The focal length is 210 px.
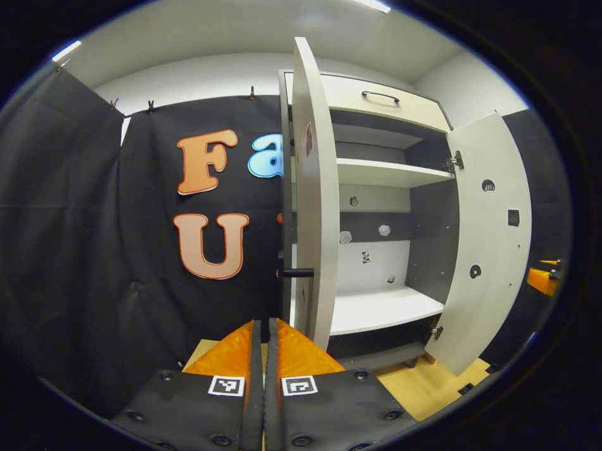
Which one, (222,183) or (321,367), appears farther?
(222,183)

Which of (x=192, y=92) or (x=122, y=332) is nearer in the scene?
(x=122, y=332)

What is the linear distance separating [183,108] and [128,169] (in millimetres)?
396

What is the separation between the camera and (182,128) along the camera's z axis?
2.127ft

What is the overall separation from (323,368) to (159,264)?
849 mm

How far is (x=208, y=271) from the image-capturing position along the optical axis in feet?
2.308

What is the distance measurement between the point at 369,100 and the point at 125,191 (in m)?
0.953

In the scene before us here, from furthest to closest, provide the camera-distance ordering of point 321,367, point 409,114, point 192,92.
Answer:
1. point 192,92
2. point 409,114
3. point 321,367

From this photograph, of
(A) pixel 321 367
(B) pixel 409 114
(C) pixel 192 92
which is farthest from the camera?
(C) pixel 192 92

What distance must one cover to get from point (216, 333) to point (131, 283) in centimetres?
47.1

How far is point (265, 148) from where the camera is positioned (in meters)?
0.727

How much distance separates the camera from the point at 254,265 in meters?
0.749

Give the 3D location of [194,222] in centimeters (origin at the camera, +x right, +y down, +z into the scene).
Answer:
(-39.2, -1.5, 67.6)

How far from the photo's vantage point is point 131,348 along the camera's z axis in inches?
20.03

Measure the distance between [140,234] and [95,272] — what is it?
28.5 centimetres

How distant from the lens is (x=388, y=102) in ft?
1.169

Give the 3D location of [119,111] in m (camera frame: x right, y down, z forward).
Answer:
(-1.013, -0.806, 0.630)

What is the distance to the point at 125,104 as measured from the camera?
0.631m

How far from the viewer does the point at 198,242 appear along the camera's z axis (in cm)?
68.6

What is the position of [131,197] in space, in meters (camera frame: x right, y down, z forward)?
(-0.699, -0.144, 0.620)

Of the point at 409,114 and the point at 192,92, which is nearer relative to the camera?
the point at 409,114

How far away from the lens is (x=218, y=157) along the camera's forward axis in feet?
2.270

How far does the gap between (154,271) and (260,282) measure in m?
0.462
